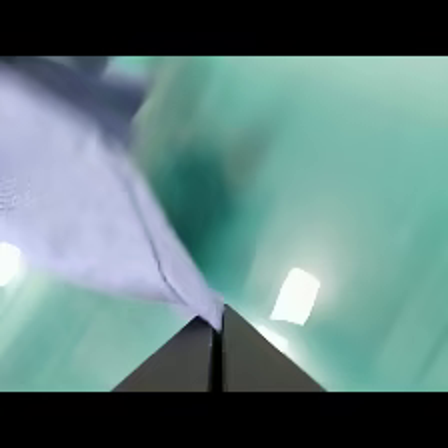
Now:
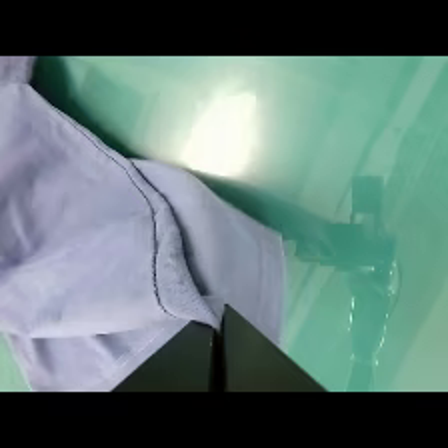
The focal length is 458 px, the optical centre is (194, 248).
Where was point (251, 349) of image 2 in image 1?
on the gripper
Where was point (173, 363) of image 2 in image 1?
on the gripper
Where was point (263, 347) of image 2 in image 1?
on the gripper
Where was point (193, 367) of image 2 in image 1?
on the gripper
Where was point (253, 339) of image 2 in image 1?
on the gripper
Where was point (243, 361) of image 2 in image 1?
on the gripper
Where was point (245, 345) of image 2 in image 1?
on the gripper
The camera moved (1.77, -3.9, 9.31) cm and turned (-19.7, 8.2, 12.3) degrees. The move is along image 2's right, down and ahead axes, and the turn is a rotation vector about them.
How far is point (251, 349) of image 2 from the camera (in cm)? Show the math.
In image 1: it moves with the camera, so can't triangulate
Depth ≈ 12.9 cm
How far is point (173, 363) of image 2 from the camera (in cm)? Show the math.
In image 1: it moves with the camera, so can't triangulate
Depth ≈ 11.9 cm
